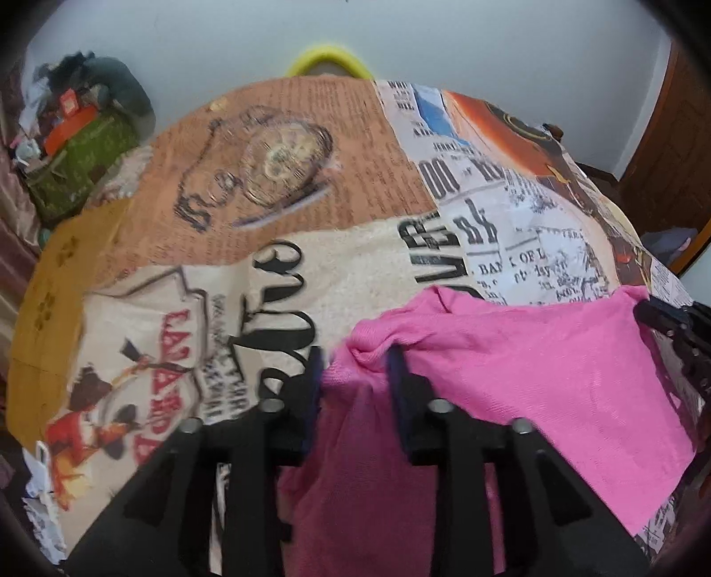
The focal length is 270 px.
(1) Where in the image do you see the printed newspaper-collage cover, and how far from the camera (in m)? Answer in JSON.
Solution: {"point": [355, 266], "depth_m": 0.20}
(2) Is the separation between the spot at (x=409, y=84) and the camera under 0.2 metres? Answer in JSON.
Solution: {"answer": false}
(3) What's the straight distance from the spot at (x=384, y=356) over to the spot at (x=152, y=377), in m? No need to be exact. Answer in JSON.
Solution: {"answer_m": 0.21}
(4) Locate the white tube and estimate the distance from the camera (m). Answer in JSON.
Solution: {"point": null, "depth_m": null}
